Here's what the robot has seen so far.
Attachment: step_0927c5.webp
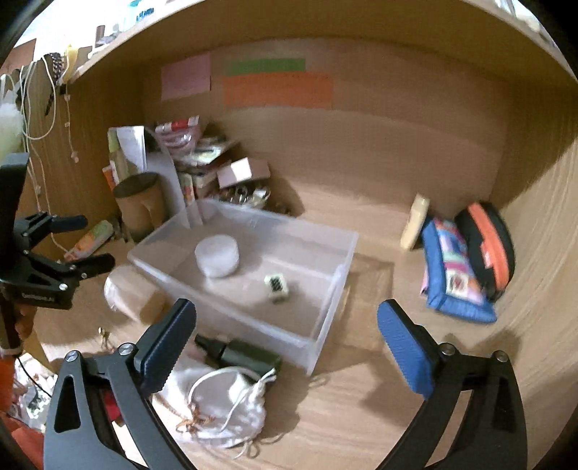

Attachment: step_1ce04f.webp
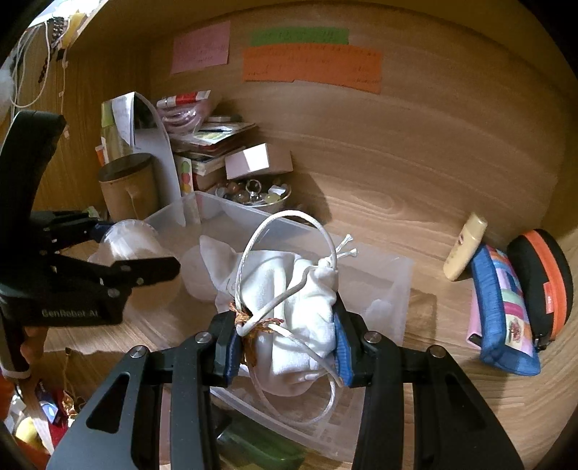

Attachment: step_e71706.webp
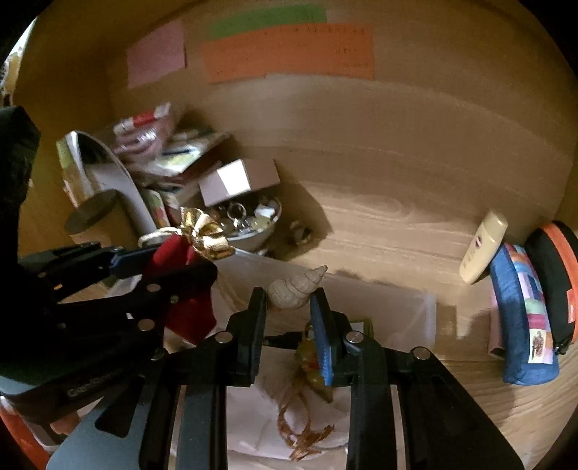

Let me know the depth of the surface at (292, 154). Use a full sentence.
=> The distance from the camera to the surface at (292, 154) is 25.8 centimetres.
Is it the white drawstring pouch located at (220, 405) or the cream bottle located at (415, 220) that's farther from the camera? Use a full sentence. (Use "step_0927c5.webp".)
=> When the white drawstring pouch located at (220, 405) and the cream bottle located at (415, 220) are compared by camera distance, the farther is the cream bottle.
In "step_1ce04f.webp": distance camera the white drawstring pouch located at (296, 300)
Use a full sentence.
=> The estimated depth of the white drawstring pouch located at (296, 300) from the camera is 9.9 centimetres.
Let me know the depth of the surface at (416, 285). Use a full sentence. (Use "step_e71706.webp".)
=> The surface at (416, 285) appears at a camera distance of 23.2 centimetres.
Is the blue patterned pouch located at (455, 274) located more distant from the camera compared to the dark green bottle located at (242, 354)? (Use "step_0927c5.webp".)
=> Yes.
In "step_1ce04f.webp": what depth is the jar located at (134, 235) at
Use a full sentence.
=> Measured from the camera, the jar located at (134, 235) is 14.3 centimetres away.
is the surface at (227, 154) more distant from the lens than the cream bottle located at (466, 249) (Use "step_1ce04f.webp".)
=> Yes.
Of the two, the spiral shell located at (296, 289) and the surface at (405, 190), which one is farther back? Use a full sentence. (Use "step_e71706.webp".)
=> Given the spiral shell located at (296, 289) and the surface at (405, 190), the farther one from the lens is the surface at (405, 190).
